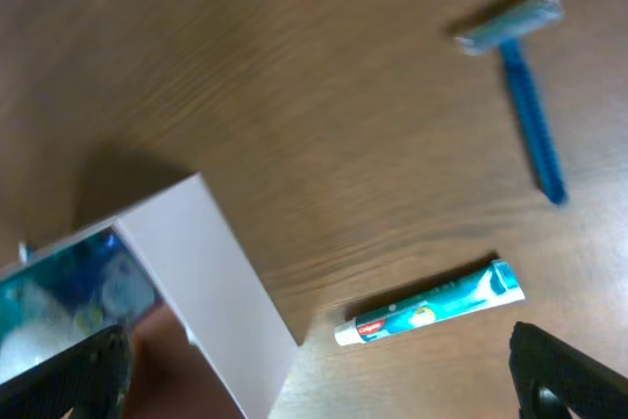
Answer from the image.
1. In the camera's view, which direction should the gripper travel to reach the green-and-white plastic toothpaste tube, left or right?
right
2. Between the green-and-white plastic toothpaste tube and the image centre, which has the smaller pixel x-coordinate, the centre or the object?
the centre
